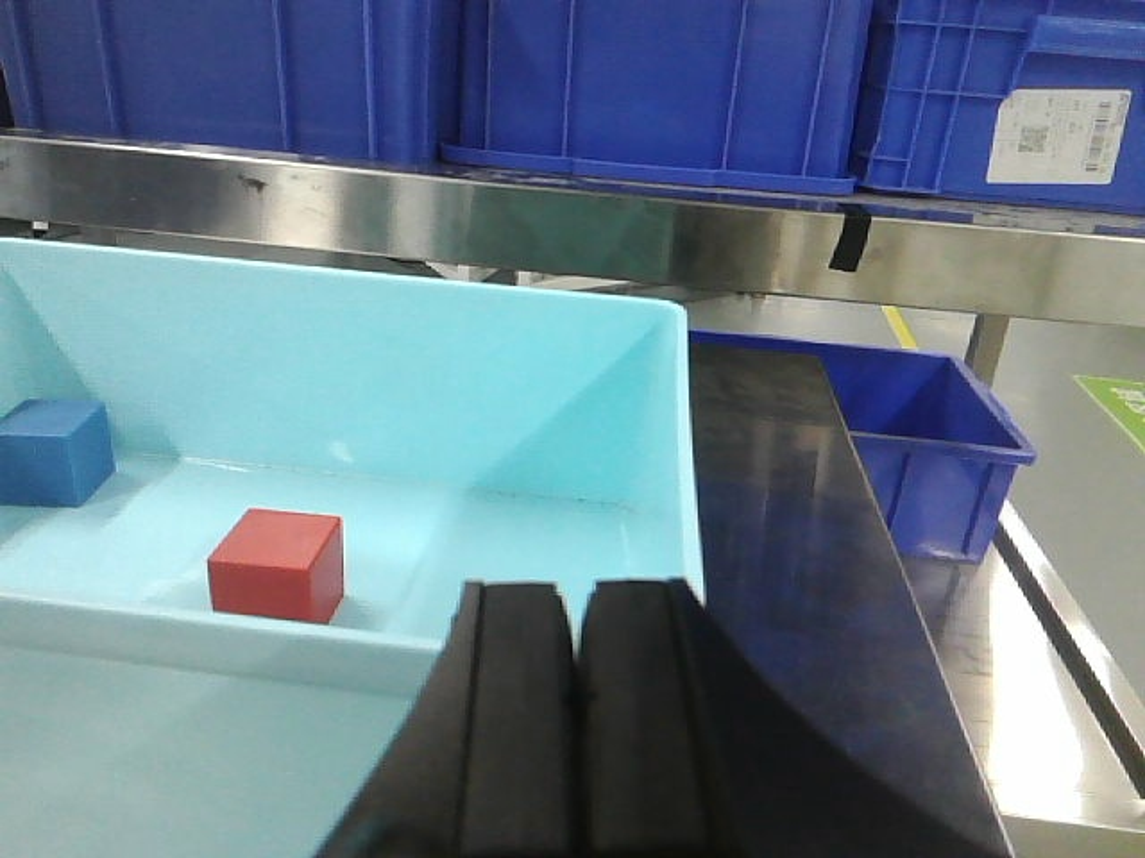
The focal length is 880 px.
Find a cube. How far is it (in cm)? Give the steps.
Location: (274, 565)
Edges: (208, 558), (343, 571)
Size in the image = √((343 - 208)² + (571 - 558)²) = 136 px
True size ≈ 4.9 cm
Distance = focal length × true size / size in the image = 880 × 4.9 / 136 = 31.7 cm
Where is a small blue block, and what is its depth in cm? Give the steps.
Location: (52, 453)
Edges: (58, 399), (58, 506)
Size in the image = 506 - 399 = 107 px
True size ≈ 4.7 cm
Distance = focal length × true size / size in the image = 880 × 4.7 / 107 = 38.7 cm
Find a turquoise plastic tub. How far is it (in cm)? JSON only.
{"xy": [539, 385], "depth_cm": 39.4}
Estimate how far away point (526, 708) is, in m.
0.085
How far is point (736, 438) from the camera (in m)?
0.498
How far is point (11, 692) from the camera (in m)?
0.189
